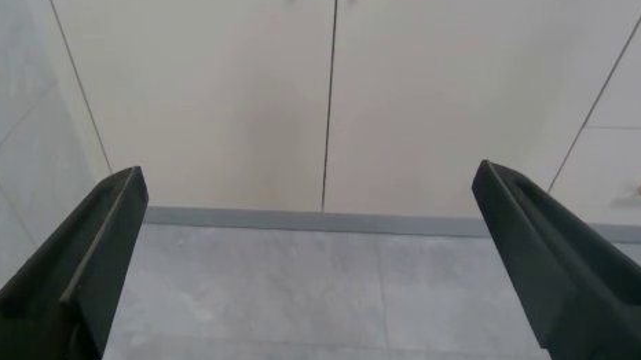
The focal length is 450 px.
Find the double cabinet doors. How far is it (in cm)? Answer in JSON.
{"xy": [321, 70], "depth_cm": 67.0}
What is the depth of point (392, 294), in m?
0.872
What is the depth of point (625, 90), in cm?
66.4
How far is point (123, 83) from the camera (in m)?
0.702
